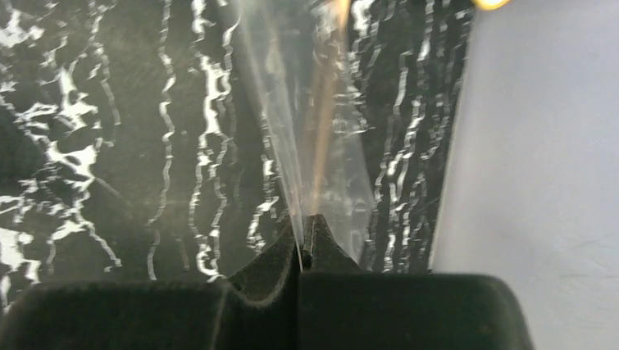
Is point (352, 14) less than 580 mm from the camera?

Yes

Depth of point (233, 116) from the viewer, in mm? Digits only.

320

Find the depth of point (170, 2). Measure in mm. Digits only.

271

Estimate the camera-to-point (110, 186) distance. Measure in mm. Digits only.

270

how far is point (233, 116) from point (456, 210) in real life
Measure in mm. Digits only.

438

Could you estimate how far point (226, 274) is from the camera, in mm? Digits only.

347

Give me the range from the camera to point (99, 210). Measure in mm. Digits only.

269

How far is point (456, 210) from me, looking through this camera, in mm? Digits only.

598

